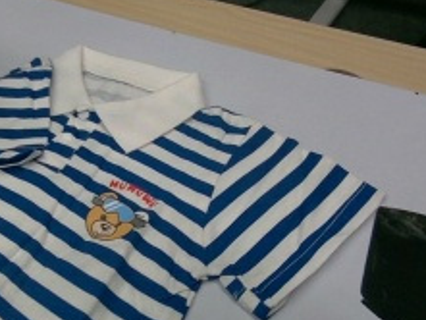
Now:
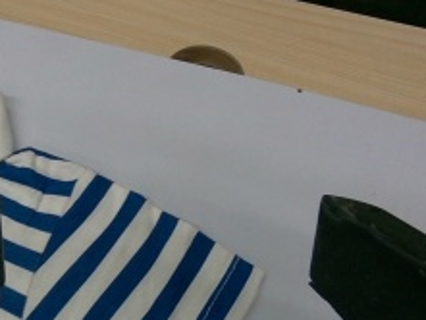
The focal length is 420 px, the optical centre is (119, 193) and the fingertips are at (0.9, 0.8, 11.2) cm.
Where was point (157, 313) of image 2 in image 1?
[305, 207]
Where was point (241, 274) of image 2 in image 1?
[367, 193]
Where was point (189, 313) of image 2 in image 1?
[329, 210]
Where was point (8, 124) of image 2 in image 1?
[202, 91]
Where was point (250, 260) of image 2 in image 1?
[375, 185]
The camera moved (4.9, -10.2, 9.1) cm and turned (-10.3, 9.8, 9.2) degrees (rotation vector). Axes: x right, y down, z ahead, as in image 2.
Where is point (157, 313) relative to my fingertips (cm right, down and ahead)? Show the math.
Match in image 1: (305, 207)
Lens distortion: small
Corrected for the turn = (305, 207) rotated by (10.3, -9.8, -9.2) degrees = (221, 109)
Disparity in y = 109 - 313 = -204 px
Pixels from centre = 109 - 193 = -84 px
Depth = (focal length · move down - pixels from centre · move ahead) / disparity = (420 · (-10.2) - (-84) · 9.1) / (-204) = (-4284 - (-764.4)) / (-204) = -3519.6 / (-204) = 17.3 cm
Right of the camera = (x - centre x) · depth / focal length = (157 - 119) · 17.3 / 420 = 1.6 cm
Down from the camera = (y - centre y) · depth / focal length = (313 - 193) · 17.3 / 420 = 4.9 cm
Offset = (right, down, depth) - fingertips = (1.6, 4.9, 17.3) - (0.9, 0.8, 11.2) = (0.7, 4.1, 6.1) cm
Would closing now pinch that exact spot? no
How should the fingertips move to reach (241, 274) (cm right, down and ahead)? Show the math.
Match in image 1: (367, 193)
Lens distortion: small
Corrected for the turn = (367, 193) rotated by (10.3, -9.8, -9.2) degrees = (274, 88)
Disparity in y = 88 - 274 = -186 px
Pixels from centre = 88 - 193 = -105 px
Depth = (focal length · move down - pixels from centre · move ahead) / disparity = (420 · (-10.2) - (-105) · 9.1) / (-186) = (-4284 - (-955.5)) / (-186) = -3328.5 / (-186) = 17.9 cm
Right of the camera = (x - centre x) · depth / focal length = (241 - 119) · 17.9 / 420 = 5.2 cm
Down from the camera = (y - centre y) · depth / focal length = (274 - 193) · 17.9 / 420 = 3.5 cm
Offset = (right, down, depth) - fingertips = (5.2, 3.5, 17.9) - (0.9, 0.8, 11.2) = (4.3, 2.7, 6.7) cm
Would closing now pinch that exact spot? no
